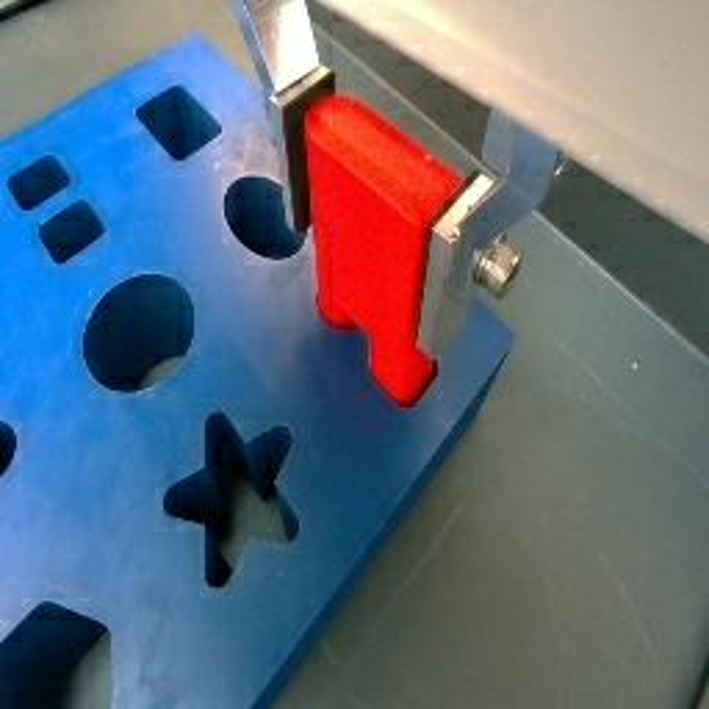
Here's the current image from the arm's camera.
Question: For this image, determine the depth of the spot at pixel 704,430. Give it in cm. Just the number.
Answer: 23.2

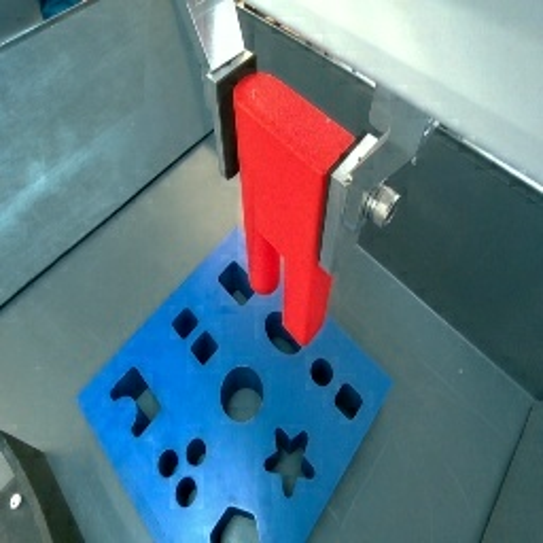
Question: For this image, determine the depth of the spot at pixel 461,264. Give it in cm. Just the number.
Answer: 37.1

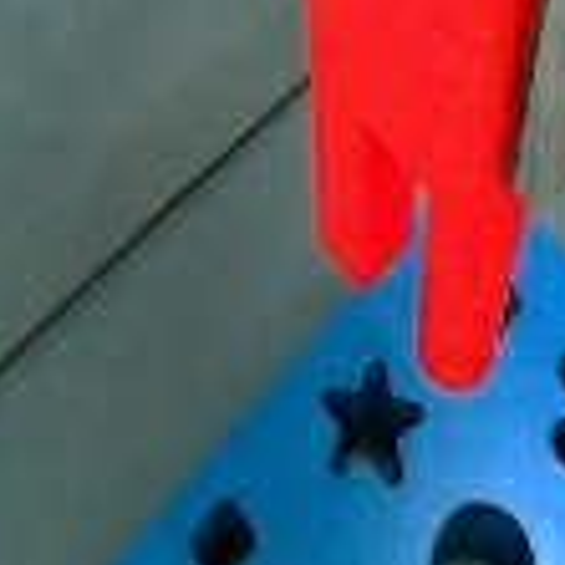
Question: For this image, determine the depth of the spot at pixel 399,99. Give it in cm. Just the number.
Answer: 15.0

